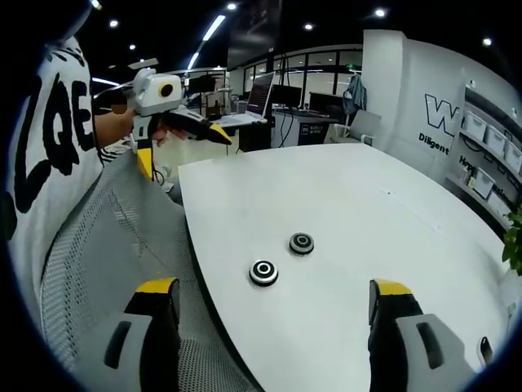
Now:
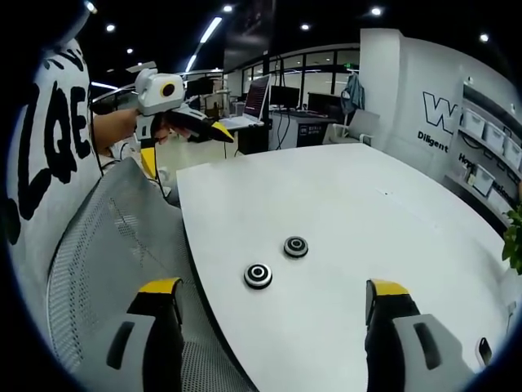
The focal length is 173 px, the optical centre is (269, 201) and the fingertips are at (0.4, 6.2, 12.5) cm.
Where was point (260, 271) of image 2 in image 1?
[266, 268]
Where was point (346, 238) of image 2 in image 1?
[350, 235]
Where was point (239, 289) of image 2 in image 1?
[243, 286]
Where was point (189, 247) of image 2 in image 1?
[192, 244]
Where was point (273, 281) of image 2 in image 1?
[279, 278]
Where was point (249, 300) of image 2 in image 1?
[254, 297]
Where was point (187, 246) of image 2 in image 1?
[189, 243]
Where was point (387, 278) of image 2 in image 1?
[390, 278]
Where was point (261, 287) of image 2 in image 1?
[267, 284]
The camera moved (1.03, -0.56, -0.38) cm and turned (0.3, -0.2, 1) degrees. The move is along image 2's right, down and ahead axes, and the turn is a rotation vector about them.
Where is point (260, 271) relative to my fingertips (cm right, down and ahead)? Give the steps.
In image 1: (266, 268)
Lens distortion: small
Corrected for the turn = (266, 268) rotated by (-0.3, 0.2, -1) degrees = (268, 269)
Shift in x = 268 - 260 = 8 px, too small to triangulate
Estimated depth: about 24.3 cm
Right of the camera: about -1.3 cm
Down from the camera: about 10.4 cm
Offset = (right, down, depth) - fingertips = (-1.3, 10.4, 24.3) - (0.4, 6.2, 12.5) = (-1.7, 4.2, 11.8) cm
Between the fingers? no
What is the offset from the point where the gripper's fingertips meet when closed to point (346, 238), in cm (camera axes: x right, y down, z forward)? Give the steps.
In image 1: (350, 235)
Lens distortion: small
Corrected for the turn = (350, 235) rotated by (-0.3, 0.2, -1) degrees = (351, 235)
Shift in x = 351 - 346 = 5 px, too small to triangulate
Estimated depth: about 32.5 cm
Right of the camera: about 15.7 cm
Down from the camera: about 7.5 cm
Offset = (right, down, depth) - fingertips = (15.7, 7.5, 32.5) - (0.4, 6.2, 12.5) = (15.3, 1.3, 20.0) cm
Between the fingers? no
